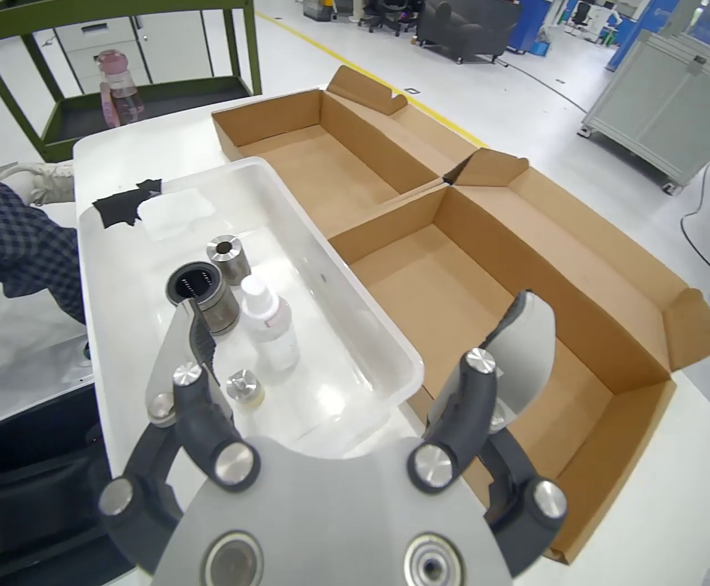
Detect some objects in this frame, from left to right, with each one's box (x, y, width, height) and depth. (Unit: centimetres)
white drawer cabinet: [56, 11, 156, 82]; 153.3 cm
white plastic bin: [80, 158, 343, 306]; 28.5 cm
pink water bottle: [97, 49, 48, 76]; 80.8 cm
gray metal cabinet: [135, 11, 77, 72]; 155.0 cm
small metal cylinder: [166, 261, 74, 74]; 27.0 cm
small metal cylinder: [206, 235, 45, 51]; 30.6 cm
brown cardboard box: [213, 66, 262, 171]; 49.2 cm
small metal cylinder: [226, 370, 38, 38]; 22.5 cm
clear plastic bottle: [241, 275, 59, 96]; 18.5 cm
brown cardboard box: [330, 149, 380, 414]; 36.3 cm
black armchair: [417, 0, 105, 63]; 270.8 cm

